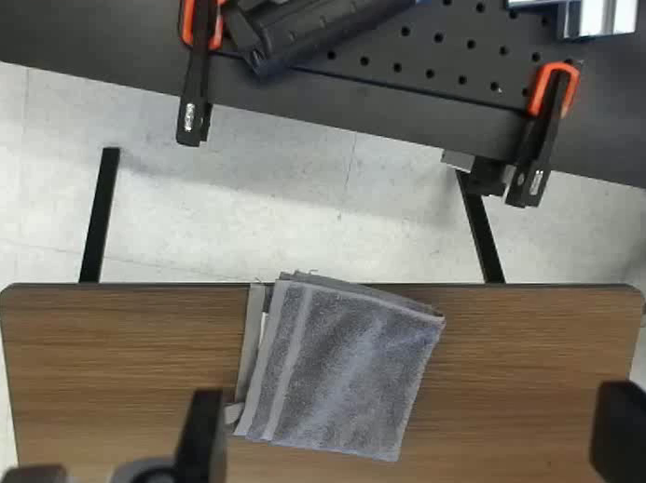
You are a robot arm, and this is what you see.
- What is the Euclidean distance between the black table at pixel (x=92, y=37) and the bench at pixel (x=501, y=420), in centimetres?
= 51.9
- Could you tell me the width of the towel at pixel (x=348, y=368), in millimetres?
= 174
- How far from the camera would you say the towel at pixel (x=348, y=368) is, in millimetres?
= 658
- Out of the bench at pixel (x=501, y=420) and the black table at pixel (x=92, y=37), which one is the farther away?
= bench
